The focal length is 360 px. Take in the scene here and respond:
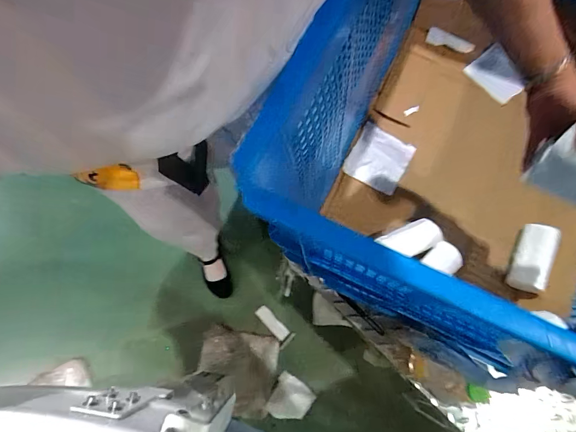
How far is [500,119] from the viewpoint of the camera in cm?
77.0

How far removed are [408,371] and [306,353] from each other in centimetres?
51.7

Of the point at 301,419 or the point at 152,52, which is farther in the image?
the point at 301,419

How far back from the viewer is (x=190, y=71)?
259 millimetres

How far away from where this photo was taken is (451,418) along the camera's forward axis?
2.195ft

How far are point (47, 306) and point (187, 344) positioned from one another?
0.460 meters

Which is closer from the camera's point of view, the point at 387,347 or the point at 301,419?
the point at 387,347

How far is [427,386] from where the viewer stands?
2.074 feet

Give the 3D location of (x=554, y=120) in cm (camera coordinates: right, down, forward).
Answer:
(34.5, -12.4, 43.5)

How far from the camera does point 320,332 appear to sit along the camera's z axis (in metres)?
1.157

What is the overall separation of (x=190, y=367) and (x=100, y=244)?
0.548 metres

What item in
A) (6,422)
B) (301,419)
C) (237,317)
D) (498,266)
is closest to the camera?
(6,422)

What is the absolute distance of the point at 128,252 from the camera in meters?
1.338

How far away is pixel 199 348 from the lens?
1189 mm

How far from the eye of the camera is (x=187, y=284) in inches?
50.50

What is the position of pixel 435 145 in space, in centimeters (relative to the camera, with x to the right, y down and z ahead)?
(38.2, -18.1, 89.1)

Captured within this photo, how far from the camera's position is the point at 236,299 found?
1232 mm

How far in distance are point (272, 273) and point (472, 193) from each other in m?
0.699

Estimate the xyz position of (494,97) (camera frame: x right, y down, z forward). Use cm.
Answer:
(47.3, -27.3, 78.2)

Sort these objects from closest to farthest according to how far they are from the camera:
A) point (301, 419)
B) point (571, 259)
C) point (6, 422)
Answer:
point (6, 422), point (571, 259), point (301, 419)

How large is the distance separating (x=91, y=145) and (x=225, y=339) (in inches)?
40.83

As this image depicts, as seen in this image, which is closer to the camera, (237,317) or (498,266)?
(498,266)

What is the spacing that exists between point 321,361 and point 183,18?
1.099 m
